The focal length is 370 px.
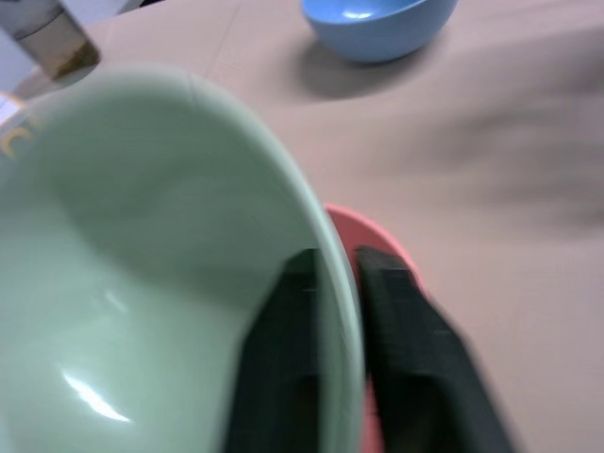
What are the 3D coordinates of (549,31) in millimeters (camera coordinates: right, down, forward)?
(183, -147, 275)

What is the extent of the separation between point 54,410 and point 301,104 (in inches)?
11.05

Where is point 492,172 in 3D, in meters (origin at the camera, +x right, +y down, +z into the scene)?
(0.115, -0.035, 0.227)

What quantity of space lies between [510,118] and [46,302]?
0.892 feet

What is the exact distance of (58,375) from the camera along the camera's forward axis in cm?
12.6

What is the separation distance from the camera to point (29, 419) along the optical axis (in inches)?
4.69

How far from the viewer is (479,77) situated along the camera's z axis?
0.27 metres

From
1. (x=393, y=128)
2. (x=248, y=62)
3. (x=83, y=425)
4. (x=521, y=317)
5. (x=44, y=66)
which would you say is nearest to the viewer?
(x=83, y=425)

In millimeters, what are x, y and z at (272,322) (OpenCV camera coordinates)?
(-5, 16, 64)

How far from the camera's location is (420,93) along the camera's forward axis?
0.28 m

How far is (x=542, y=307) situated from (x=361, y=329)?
0.496 ft

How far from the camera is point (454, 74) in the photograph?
0.28 meters

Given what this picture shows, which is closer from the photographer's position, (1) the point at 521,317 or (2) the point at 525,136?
(1) the point at 521,317

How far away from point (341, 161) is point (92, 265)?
0.614 feet

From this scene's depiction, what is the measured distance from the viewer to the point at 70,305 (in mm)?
129

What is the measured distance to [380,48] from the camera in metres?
0.29

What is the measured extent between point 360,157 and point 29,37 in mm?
515

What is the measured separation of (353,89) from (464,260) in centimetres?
18.2

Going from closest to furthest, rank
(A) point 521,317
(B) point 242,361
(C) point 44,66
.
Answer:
(B) point 242,361 < (A) point 521,317 < (C) point 44,66

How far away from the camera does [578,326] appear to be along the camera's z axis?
169mm

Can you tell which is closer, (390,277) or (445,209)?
(390,277)

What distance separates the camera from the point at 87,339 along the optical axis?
0.424 ft

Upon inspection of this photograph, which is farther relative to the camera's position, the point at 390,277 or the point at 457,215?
the point at 457,215
